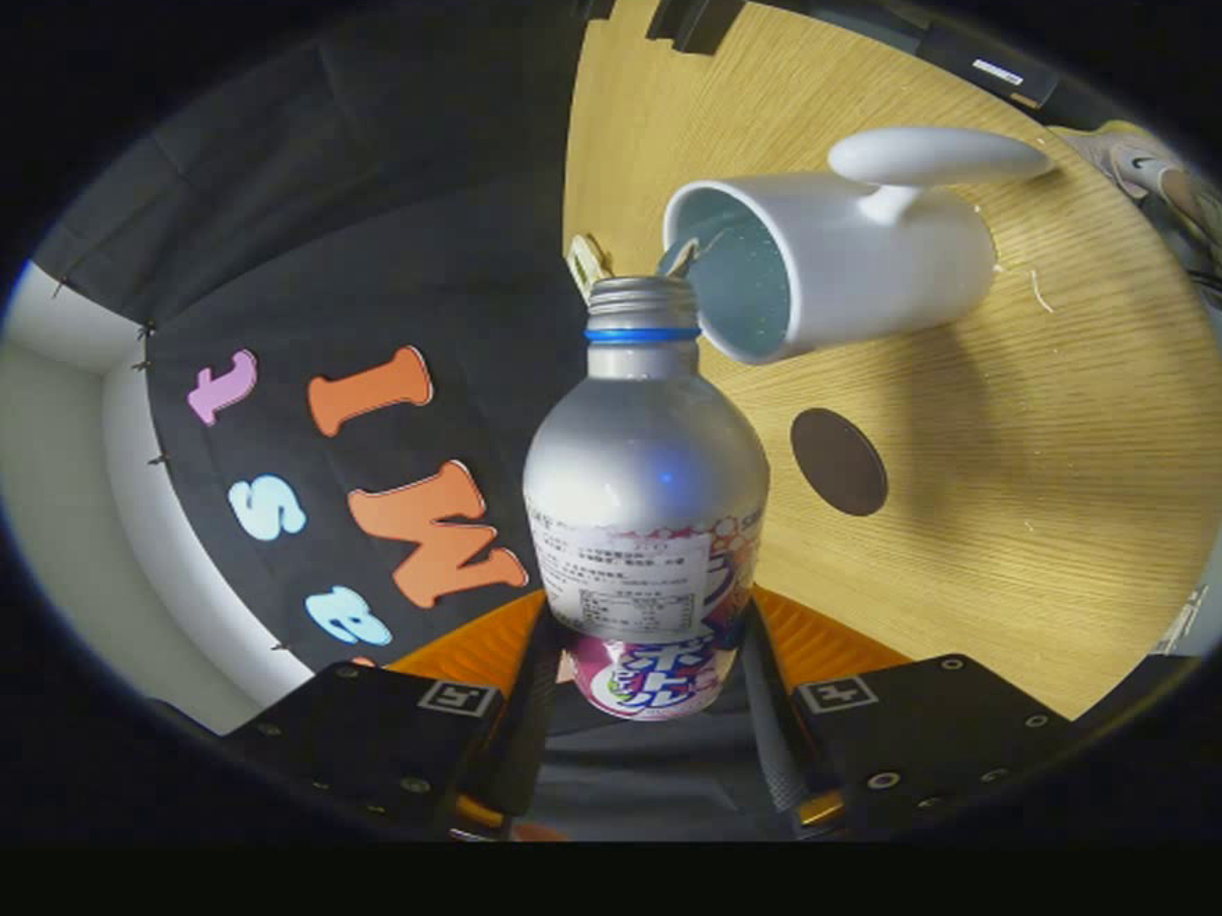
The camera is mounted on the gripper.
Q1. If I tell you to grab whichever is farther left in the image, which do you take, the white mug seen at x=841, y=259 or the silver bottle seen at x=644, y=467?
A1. the silver bottle

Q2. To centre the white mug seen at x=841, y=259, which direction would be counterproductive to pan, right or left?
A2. left

